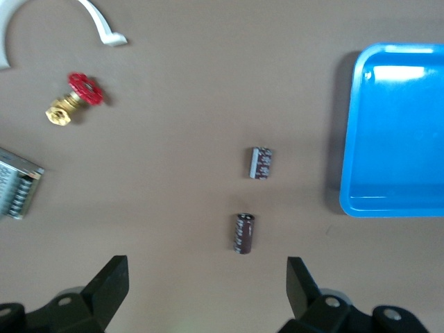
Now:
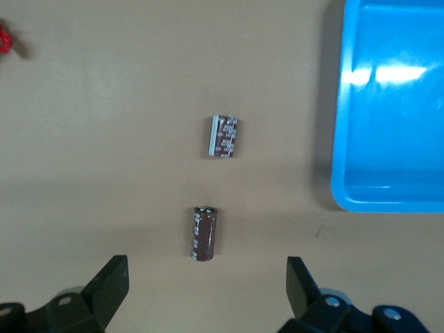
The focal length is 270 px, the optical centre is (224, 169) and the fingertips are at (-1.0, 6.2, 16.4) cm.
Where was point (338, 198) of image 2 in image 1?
[344, 207]
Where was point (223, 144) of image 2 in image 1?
[261, 170]
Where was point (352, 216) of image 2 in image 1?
[354, 220]
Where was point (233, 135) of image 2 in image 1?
[269, 163]
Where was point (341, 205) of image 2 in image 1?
[346, 212]
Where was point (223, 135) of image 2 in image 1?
[262, 164]
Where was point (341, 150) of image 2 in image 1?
[348, 169]
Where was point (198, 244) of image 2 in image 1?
[241, 242]
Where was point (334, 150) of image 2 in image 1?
[343, 169]
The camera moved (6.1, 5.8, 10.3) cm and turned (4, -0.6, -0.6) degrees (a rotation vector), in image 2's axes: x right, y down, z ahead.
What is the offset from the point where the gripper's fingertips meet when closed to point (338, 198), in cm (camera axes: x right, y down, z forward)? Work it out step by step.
Match in image 1: (344, 207)
Lens distortion: small
Without the rotation = (344, 207) rotated by (-4, 0.6, 0.6) degrees = (348, 228)
Disparity in y = 228 - 198 = 30 px
Pixels from centre = 228 - 169 = 59 px
Depth = (focal length * move down - pixels from centre * move ahead) / disparity = (270 * 5.8 - 59 * 10.3) / 30 = (1566 - 607.7) / 30 = 958.3 / 30 = 31.9 cm
Right of the camera ≈ 13.6 cm
Down from the camera ≈ 3.5 cm
Offset = (right, down, depth) - fingertips = (13.6, 3.5, 31.9) - (-1.0, 6.2, 16.4) = (14.6, -2.7, 15.5) cm
Between the fingers? no
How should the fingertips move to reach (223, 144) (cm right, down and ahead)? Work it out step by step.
Match in image 1: (261, 170)
Lens distortion: small
Without the rotation = (261, 170) rotated by (-4, 0.6, 0.6) degrees = (264, 189)
Disparity in y = 189 - 144 = 45 px
Pixels from centre = 189 - 169 = 20 px
Depth = (focal length * move down - pixels from centre * move ahead) / disparity = (270 * 5.8 - 20 * 10.3) / 45 = (1566 - 206) / 45 = 1360 / 45 = 30.2 cm
Right of the camera = (x - centre x) * depth / focal length = (223 - 224) * 30.2 / 270 = -0.1 cm
Down from the camera = (y - centre y) * depth / focal length = (144 - 169) * 30.2 / 270 = -2.8 cm
Offset = (right, down, depth) - fingertips = (-0.1, -2.8, 30.2) - (-1.0, 6.2, 16.4) = (0.9, -9.0, 13.8) cm
Between the fingers? no
